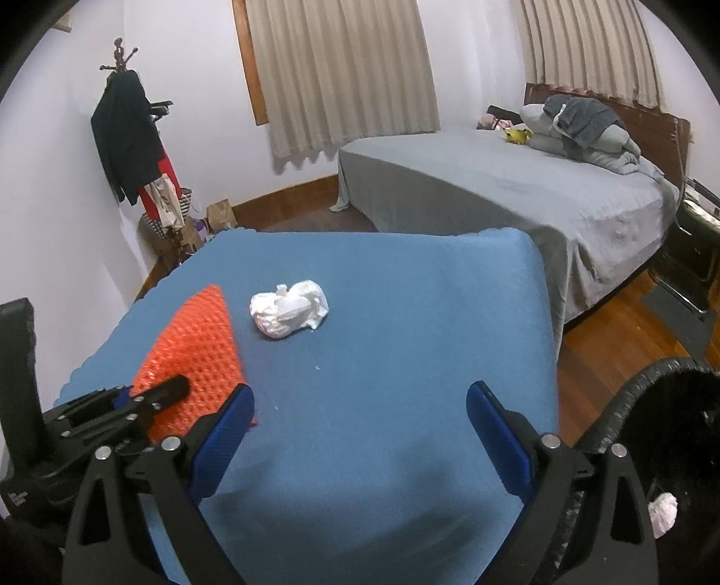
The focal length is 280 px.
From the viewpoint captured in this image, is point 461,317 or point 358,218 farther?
point 358,218

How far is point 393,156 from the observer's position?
1173 millimetres

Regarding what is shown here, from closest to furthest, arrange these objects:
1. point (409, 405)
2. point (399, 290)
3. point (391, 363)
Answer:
point (409, 405)
point (391, 363)
point (399, 290)

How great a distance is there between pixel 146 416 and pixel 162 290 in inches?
14.49

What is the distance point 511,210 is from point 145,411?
2.436ft

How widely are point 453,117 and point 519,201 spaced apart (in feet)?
8.105

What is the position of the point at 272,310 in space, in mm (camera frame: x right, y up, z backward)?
(-81, -4, -242)

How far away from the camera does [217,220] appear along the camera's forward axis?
78.98 inches

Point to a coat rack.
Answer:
(120,58)

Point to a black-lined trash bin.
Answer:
(666, 428)

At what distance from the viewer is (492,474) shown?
0.132m

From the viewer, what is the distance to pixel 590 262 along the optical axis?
52.4cm

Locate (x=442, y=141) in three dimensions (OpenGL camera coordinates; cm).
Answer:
(48.7, 98.7, -139.5)

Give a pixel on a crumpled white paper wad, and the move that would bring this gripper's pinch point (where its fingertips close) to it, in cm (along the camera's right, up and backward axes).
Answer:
[288,311], offset (-6.6, 3.2, -11.5)

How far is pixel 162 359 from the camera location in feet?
0.544

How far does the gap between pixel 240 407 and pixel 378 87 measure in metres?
2.616

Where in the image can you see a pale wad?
[662, 518]

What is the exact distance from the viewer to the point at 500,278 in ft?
0.896

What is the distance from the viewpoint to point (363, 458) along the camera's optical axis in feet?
0.519

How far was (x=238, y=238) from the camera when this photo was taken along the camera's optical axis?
0.494 metres

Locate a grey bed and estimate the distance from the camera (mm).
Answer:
(495, 189), 667 mm

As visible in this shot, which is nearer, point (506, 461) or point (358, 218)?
point (506, 461)
